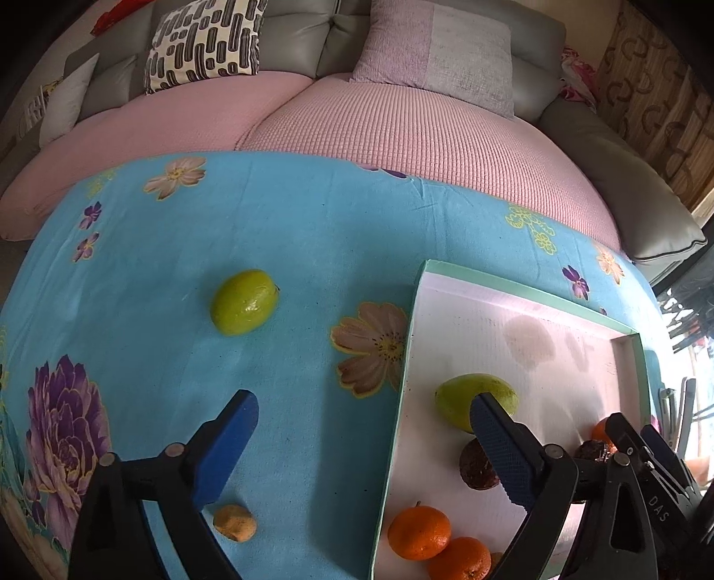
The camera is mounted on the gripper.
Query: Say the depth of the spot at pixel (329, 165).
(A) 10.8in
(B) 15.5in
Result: (A) 10.8in
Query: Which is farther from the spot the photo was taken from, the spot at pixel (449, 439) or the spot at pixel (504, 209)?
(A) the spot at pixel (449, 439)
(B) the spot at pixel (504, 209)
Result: (B) the spot at pixel (504, 209)
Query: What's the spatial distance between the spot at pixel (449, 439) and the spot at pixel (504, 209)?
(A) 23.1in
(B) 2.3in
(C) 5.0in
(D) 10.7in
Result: (D) 10.7in
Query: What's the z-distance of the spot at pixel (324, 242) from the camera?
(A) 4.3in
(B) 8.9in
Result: (B) 8.9in
